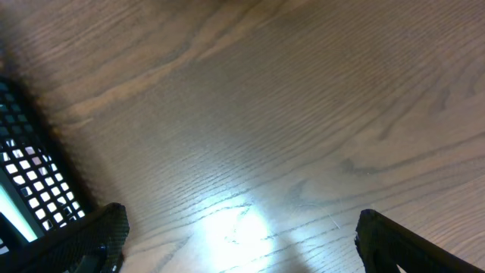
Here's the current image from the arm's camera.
forward gap from the fingertips along the gripper's axis to the black basket near (42, 188) ... 126 millimeters
the black basket near (42, 188) L/R of the jaws ... Left
